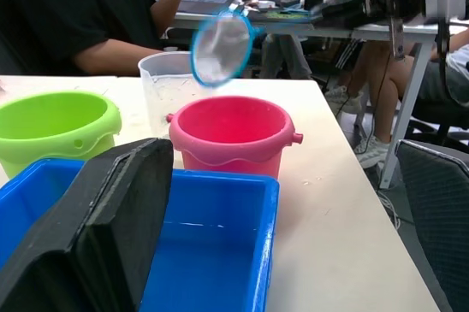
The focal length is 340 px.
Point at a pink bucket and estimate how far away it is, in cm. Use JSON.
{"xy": [224, 133], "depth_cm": 35.7}
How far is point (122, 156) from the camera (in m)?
0.073
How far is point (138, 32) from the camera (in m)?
0.943
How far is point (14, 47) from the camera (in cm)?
76.6
